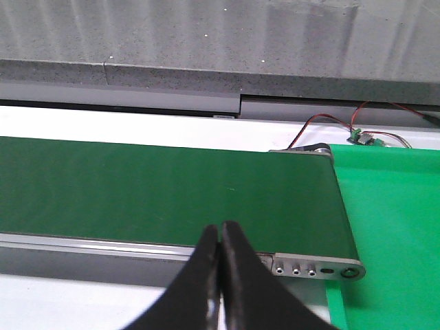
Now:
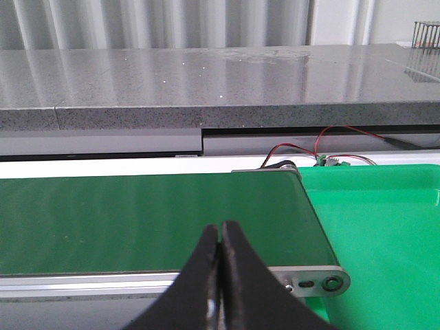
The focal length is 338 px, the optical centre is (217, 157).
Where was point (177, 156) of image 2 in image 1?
[214, 116]
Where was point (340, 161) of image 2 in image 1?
[374, 137]
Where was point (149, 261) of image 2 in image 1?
[196, 236]
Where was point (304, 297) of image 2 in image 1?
[324, 279]
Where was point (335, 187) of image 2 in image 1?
[364, 166]
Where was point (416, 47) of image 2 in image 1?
out of view
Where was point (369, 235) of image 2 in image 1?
[389, 219]
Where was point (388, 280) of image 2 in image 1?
[398, 265]
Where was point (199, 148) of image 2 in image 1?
[237, 111]
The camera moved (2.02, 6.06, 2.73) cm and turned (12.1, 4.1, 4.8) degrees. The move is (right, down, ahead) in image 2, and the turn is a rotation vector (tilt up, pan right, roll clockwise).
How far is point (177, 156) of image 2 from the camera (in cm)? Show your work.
Match in image 1: (214, 116)
Lens distortion: small
Corrected for the turn = (214, 116) rotated by (-12.1, -4.1, -4.8) degrees = (189, 189)
Parallax in y = 189 − 156 = 33 px
Pixels from centre = 189 − 157 = 32 px
Depth = (focal length × move down − pixels from centre × move ahead) ÷ parallax = (338 × 6.06 − 32 × 2.73) ÷ 33 = (2048.28 − 87.36) ÷ 33 = 1960.92 ÷ 33 = 59.4 cm
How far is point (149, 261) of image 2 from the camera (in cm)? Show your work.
Match in image 1: (196, 236)
Lens distortion: small
Corrected for the turn = (196, 236) rotated by (-12.1, -4.1, -4.8) degrees = (179, 320)
Parallax in y = 320 − 261 = 59 px
Pixels from centre = 320 − 157 = 163 px
Depth = (focal length × move down − pixels from centre × move ahead) ÷ parallax = (338 × 6.06 − 163 × 2.73) ÷ 59 = (2048.28 − 444.99) ÷ 59 = 1603.29 ÷ 59 = 27.2 cm
